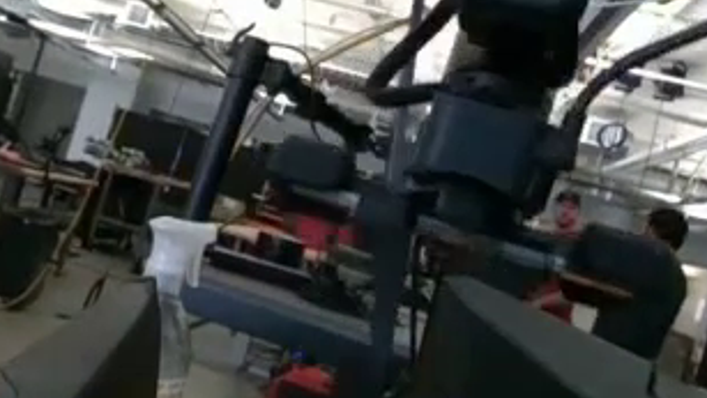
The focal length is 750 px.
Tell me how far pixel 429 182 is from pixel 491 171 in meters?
0.031

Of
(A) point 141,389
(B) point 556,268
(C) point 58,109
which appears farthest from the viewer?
(C) point 58,109

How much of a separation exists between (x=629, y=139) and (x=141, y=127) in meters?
3.483

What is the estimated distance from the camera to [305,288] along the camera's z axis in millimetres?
1317

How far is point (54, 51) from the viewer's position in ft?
17.515

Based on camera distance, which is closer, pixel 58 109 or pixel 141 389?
pixel 141 389

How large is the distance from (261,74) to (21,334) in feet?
10.254

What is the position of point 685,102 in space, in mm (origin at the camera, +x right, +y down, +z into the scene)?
(2219, -665, 5459)

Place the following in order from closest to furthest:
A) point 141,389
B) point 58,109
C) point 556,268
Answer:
point 141,389 → point 556,268 → point 58,109

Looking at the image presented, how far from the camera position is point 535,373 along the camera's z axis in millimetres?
80

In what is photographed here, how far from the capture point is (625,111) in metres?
5.524

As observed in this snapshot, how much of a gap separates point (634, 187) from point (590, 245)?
5.562 meters

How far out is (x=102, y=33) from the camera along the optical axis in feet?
17.865

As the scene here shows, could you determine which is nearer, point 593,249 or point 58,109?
point 593,249

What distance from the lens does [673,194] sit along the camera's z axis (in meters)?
5.606

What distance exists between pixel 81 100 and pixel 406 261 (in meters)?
5.454

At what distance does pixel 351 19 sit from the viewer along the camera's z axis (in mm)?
5477

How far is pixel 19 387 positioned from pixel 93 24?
585.6cm

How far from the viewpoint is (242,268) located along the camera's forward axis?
52.19 inches

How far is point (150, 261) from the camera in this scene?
0.591m

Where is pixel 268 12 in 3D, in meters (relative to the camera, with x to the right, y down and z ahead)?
(-0.641, -1.381, 5.461)

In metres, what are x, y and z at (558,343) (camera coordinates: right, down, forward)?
(0.022, 0.016, 0.087)
